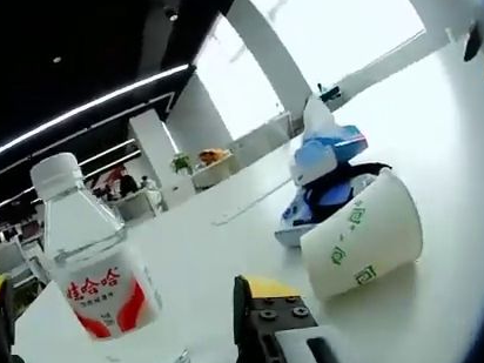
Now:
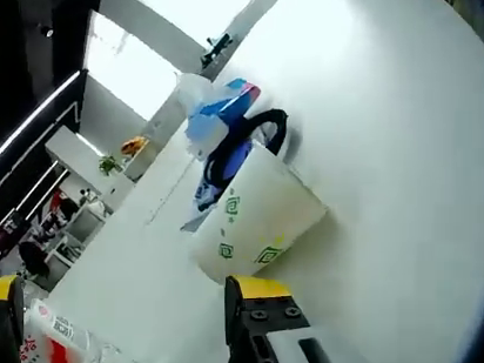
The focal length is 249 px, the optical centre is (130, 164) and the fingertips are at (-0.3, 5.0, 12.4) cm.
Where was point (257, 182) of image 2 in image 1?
[390, 201]
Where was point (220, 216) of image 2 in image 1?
[340, 223]
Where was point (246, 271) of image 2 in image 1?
[342, 285]
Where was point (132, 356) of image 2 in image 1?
[181, 339]
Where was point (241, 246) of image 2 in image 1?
[352, 255]
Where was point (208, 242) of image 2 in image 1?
[324, 244]
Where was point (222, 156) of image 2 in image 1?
[319, 189]
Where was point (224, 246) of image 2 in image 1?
[338, 250]
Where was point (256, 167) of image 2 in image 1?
[389, 190]
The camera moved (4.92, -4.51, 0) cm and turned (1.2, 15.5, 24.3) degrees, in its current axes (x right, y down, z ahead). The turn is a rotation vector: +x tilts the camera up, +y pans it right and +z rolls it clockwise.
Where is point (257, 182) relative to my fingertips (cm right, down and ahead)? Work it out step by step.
In image 1: (390, 201)
Lens distortion: too large to triangulate
Depth ~ 13.1 cm
Right of the camera ~ 7.4 cm
Down from the camera ~ 1.1 cm
Offset = (right, down, depth) - fingertips = (7.4, 1.1, 13.1) - (-0.3, 5.0, 12.4) = (7.7, -3.9, 0.7) cm
If I closed now, would that point be between the fingertips? no
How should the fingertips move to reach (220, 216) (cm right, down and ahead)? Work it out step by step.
In image 1: (340, 223)
Lens distortion: too large to triangulate
Depth ~ 14.9 cm
Right of the camera ~ 5.7 cm
Down from the camera ~ 3.4 cm
Offset = (right, down, depth) - fingertips = (5.7, 3.4, 14.9) - (-0.3, 5.0, 12.4) = (6.0, -1.6, 2.5) cm
If I closed now, would that point be between the fingertips? no
